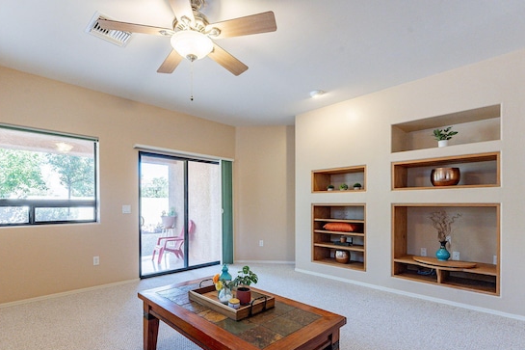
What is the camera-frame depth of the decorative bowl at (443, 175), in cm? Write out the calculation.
Opposite edges: (430, 176), (460, 176)
Actual span across the line of sight ≈ 36.6 cm
Span in pixels = 460 − 430 = 30 px
Focal length ≈ 260 px
Depth = focal length × actual span ÷ span in pixels = 260 × 36.6 ÷ 30 = 317.2 cm
